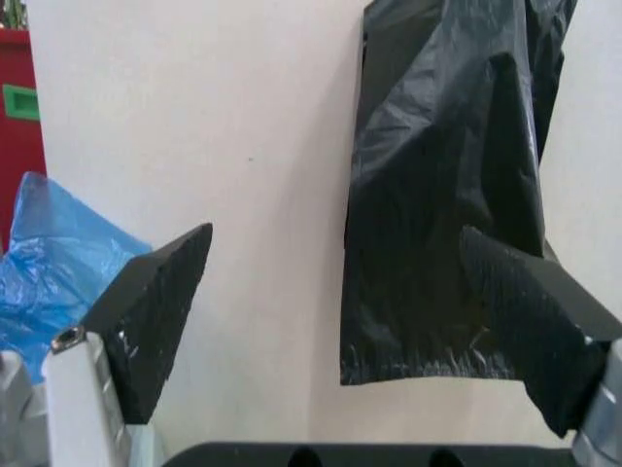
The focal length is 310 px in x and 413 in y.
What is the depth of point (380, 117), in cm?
35.8
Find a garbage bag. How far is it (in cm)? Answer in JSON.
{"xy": [461, 78], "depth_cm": 35.2}
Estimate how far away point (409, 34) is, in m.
0.376
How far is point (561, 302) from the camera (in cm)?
7.9
